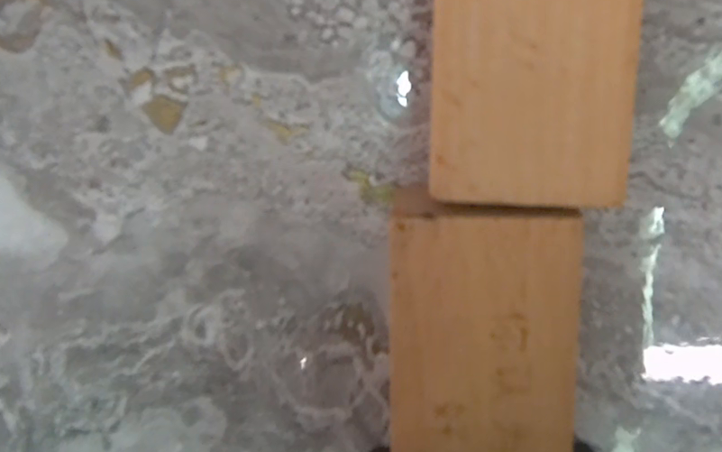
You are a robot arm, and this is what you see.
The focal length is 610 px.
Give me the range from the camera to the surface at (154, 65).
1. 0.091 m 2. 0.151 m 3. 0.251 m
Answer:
1
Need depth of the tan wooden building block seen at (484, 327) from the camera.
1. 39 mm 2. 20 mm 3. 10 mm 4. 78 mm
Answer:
4
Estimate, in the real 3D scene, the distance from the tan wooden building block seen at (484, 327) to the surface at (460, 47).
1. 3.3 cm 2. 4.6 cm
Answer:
1
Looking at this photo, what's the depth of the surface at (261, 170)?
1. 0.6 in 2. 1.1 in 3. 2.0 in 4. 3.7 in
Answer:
4
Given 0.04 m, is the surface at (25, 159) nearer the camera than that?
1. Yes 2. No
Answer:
2
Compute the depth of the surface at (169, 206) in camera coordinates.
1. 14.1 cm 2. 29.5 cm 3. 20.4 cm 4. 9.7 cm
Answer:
4
